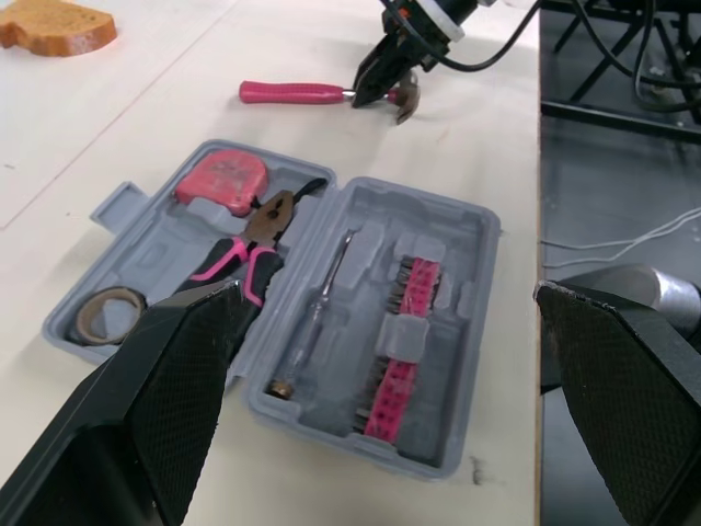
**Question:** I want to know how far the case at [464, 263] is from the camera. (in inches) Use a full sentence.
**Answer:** The distance between the lens and the case at [464, 263] is 11.9 in.

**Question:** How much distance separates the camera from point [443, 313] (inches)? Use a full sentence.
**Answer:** Point [443, 313] lies at roughly 10.9 in from the camera.

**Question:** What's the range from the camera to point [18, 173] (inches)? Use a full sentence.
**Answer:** The distance between the camera and point [18, 173] comes out to 13.8 in.

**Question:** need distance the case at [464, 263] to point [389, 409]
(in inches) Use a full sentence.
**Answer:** The actual distance between the case at [464, 263] and point [389, 409] is close to 4.7 in.

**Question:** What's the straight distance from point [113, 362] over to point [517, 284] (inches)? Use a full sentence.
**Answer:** The actual distance between point [113, 362] and point [517, 284] is close to 11.3 in.

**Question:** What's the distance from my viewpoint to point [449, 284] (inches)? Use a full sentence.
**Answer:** Judging by eye, point [449, 284] is 11.3 in from the camera.

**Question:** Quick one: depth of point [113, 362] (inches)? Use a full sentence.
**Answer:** In camera coordinates, point [113, 362] has a depth of 2.5 in.

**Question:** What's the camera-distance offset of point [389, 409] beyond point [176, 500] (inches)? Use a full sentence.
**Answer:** Compared with point [176, 500], point [389, 409] is farther from the lens by 6.5 in.

